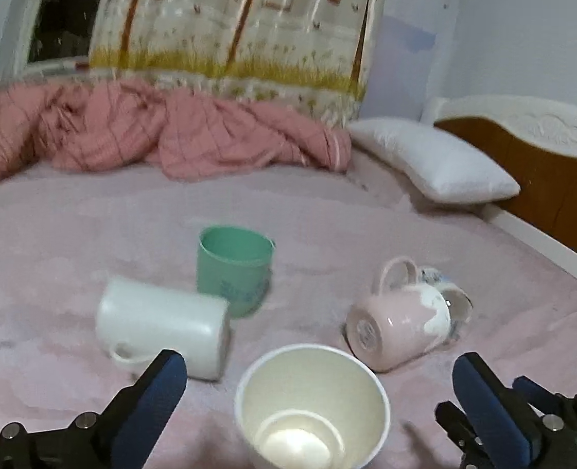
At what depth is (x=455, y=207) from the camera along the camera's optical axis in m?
0.99

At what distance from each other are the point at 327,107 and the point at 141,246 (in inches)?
41.88

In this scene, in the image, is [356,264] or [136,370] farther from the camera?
[356,264]

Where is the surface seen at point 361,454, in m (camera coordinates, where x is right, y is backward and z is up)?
(0.036, -0.133, -0.114)

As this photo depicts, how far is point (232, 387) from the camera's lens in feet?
0.86

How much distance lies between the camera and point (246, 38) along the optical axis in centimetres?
111.8

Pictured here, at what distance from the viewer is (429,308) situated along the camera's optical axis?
304 millimetres

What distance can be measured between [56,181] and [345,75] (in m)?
1.14

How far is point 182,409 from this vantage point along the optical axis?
0.752ft

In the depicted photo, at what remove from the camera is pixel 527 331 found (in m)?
0.39

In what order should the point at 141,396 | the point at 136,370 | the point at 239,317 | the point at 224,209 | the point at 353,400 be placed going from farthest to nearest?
the point at 224,209 → the point at 239,317 → the point at 136,370 → the point at 353,400 → the point at 141,396

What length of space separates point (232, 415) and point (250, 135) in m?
0.97

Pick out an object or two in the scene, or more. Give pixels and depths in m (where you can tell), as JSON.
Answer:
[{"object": "curtain", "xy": [242, 10], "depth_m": 1.082}, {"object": "green cup", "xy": [233, 268], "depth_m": 0.336}, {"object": "pink mug", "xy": [396, 324], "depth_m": 0.286}, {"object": "smiley mug", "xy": [313, 412], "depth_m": 0.174}, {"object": "pillow", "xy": [437, 168], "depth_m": 0.833}, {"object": "bed", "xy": [35, 278]}]

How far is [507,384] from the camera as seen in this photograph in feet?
0.91

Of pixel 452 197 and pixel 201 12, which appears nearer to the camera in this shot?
pixel 452 197

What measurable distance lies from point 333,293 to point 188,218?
0.34m

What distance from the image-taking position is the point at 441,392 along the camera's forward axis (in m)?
0.27

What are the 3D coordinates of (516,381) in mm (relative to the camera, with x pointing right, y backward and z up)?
(205, -209, -131)
